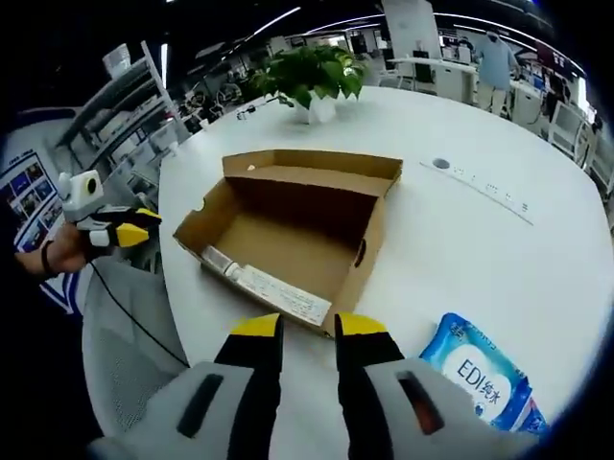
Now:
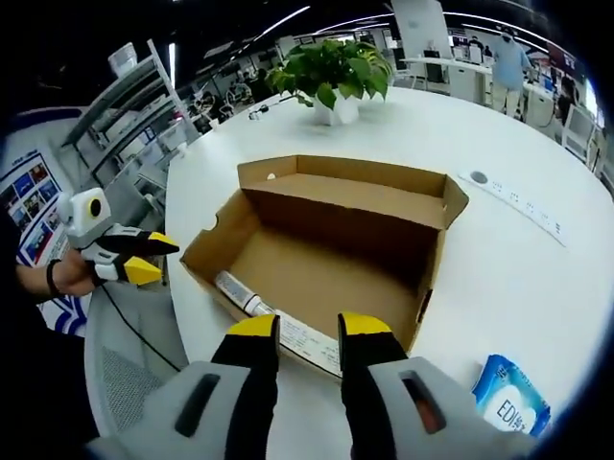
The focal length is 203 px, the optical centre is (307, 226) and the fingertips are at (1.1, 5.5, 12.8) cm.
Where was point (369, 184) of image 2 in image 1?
[337, 171]
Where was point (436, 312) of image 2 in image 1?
[387, 272]
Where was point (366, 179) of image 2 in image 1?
[334, 168]
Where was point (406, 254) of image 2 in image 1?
[357, 222]
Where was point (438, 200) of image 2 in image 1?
[391, 181]
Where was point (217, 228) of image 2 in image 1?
[204, 210]
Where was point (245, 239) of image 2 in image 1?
[228, 220]
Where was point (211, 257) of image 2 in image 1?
[199, 234]
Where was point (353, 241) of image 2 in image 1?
[316, 215]
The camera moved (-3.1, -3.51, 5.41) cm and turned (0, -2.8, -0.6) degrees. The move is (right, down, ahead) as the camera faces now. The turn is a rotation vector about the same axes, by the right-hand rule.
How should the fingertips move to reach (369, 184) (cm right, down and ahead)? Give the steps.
Match in image 1: (337, 171)
Lens distortion: too large to triangulate
Depth by eye ≈ 32.6 cm
Right of the camera ≈ 10.5 cm
Down from the camera ≈ -7.2 cm
Offset = (right, down, depth) − fingertips = (10.5, -7.2, 32.6) − (1.1, 5.5, 12.8) = (9.4, -12.7, 19.8) cm
Would closing now pinch that exact spot? no
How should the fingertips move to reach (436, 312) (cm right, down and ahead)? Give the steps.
Match in image 1: (387, 272)
Lens distortion: too large to triangulate
Depth by eye ≈ 18.3 cm
Right of the camera ≈ 14.9 cm
Down from the camera ≈ 9.9 cm
Offset = (right, down, depth) − fingertips = (14.9, 9.9, 18.3) − (1.1, 5.5, 12.8) = (13.8, 4.4, 5.5) cm
Would closing now pinch that exact spot? no
